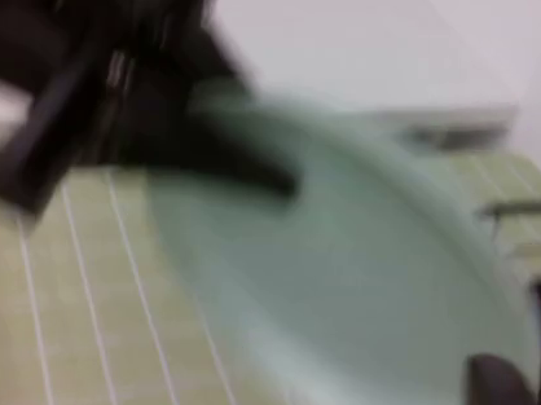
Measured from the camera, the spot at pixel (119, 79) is 28.1 centimeters away.
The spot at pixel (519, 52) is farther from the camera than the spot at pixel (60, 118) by 63.4 centimeters.
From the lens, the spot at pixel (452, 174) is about 78.1 centimeters away.
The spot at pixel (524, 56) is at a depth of 89.6 centimeters.
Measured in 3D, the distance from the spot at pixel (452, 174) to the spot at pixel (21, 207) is 58.4 centimeters.
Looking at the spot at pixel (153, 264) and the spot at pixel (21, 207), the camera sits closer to the spot at pixel (21, 207).
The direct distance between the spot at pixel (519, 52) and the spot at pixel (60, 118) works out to 74.3 centimeters.
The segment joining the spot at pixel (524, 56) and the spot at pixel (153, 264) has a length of 51.9 centimeters.
